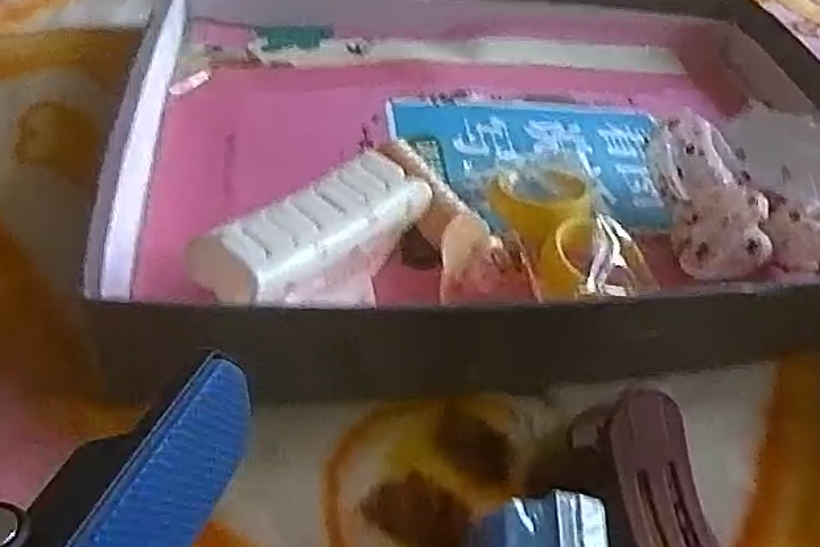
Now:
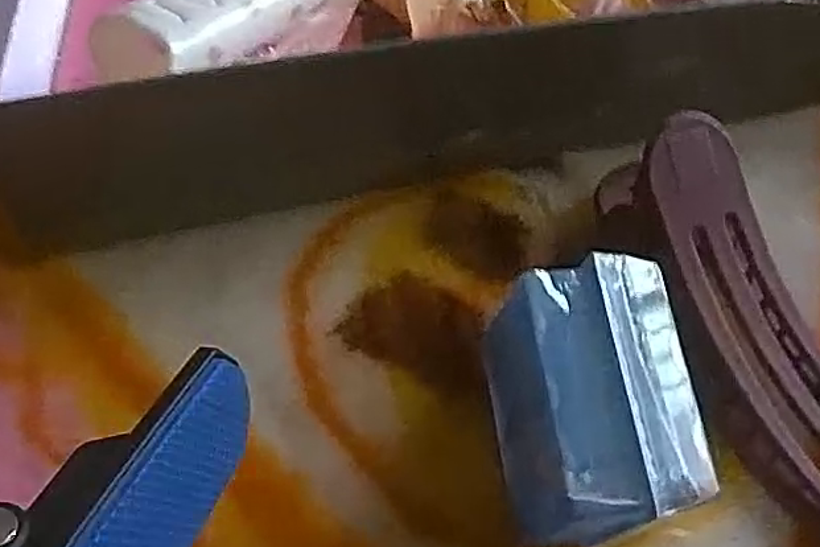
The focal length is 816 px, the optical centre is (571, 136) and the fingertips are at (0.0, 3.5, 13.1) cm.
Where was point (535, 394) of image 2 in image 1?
out of view
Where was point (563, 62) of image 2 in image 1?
[558, 327]
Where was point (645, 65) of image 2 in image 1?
[624, 332]
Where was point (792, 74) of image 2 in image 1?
[748, 340]
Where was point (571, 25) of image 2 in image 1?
[568, 302]
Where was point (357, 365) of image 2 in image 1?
[372, 537]
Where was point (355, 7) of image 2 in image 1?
[399, 236]
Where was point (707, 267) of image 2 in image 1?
[644, 499]
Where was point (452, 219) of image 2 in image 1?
[456, 431]
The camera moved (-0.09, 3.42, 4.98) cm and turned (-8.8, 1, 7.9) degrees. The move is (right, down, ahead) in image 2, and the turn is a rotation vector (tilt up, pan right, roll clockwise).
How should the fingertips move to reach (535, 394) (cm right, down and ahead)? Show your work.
Match in image 1: out of view, so can't triangulate
Estimated depth ≈ 11.8 cm
Right of the camera ≈ -0.5 cm
Down from the camera ≈ 3.9 cm
Offset = (right, down, depth) − fingertips = (-0.5, 3.9, 11.8) − (0.0, 3.5, 13.1) = (-0.5, 0.4, -1.3) cm
If I closed now, would that point be between the fingertips? yes
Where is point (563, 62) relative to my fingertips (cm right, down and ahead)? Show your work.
Match in image 1: (558, 327)
Lens distortion: small
Without the rotation = (558, 327) rotated by (8.8, -1, -7.9) degrees = (561, 200)
Disparity in y = 200 − 62 = 138 px
Pixels from centre = 200 − 136 = 64 px
Depth = (focal length × move down − pixels from centre × move ahead) ÷ disparity = (816 × 3.42 − 64 × 4.98) ÷ 138 = (2790.72 − 318.72) ÷ 138 = 2472 ÷ 138 = 17.9 cm
Right of the camera = (x − centre x) × depth ÷ focal length = (563 − 571) × 17.9 ÷ 816 = -0.2 cm
Down from the camera = (y − centre y) × depth ÷ focal length = (62 − 136) × 17.9 ÷ 816 = -1.6 cm
Offset = (right, down, depth) − fingertips = (-0.2, -1.6, 17.9) − (0.0, 3.5, 13.1) = (-0.2, -5.1, 4.8) cm
If I closed now, would that point be between the fingertips? no
